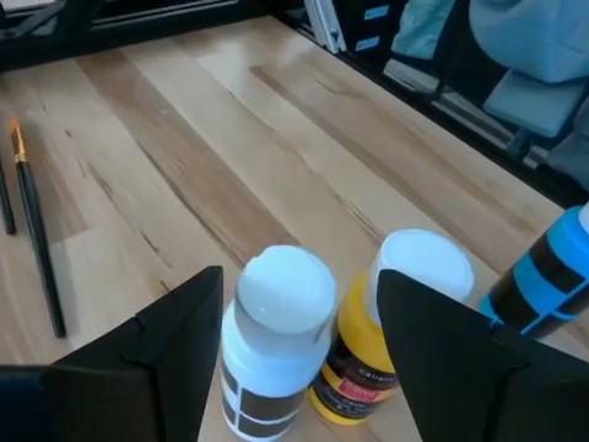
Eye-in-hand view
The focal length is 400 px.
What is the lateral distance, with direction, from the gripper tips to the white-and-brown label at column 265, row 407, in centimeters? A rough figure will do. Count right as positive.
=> -1
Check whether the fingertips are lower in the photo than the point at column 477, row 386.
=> no
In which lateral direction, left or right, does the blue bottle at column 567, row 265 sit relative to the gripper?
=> right
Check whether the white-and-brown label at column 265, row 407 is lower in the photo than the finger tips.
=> yes
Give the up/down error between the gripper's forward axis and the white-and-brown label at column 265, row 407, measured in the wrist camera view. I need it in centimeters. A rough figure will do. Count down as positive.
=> +5
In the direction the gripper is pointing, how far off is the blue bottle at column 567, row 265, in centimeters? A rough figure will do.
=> 5
